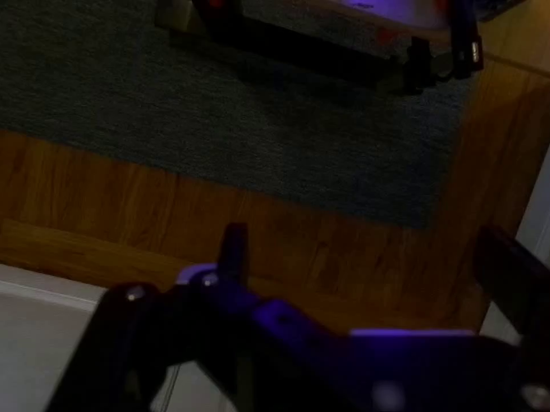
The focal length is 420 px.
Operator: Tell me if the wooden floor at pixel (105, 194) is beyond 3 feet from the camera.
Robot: yes
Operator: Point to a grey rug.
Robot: (260, 131)
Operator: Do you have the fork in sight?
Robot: no
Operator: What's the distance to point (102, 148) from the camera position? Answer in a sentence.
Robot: In this image, the depth of point (102, 148) is roughly 3.9 feet.
